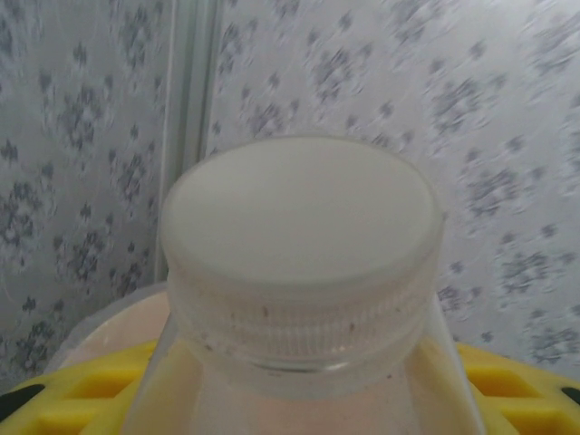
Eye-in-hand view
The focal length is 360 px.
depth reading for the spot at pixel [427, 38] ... 0.305 metres
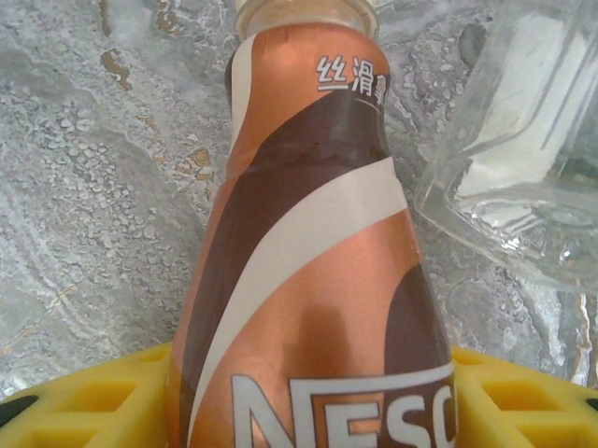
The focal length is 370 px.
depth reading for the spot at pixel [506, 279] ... 0.118 metres
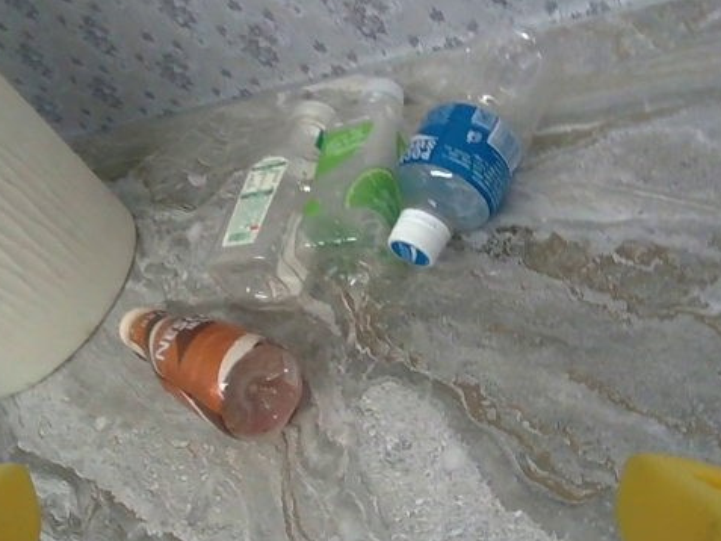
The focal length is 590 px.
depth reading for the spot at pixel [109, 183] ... 0.611 metres
